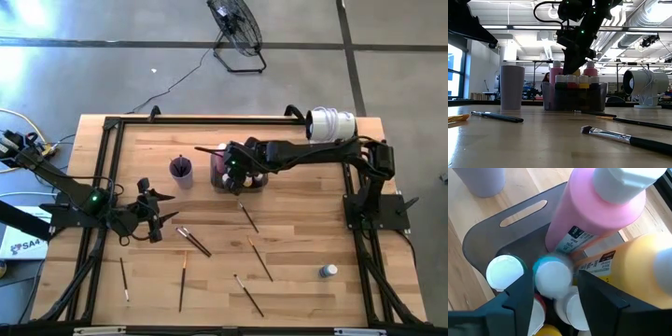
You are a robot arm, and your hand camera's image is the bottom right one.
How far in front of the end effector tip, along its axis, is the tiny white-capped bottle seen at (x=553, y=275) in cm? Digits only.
0.5
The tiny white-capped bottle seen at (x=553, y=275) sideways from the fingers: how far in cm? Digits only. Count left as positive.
0.3
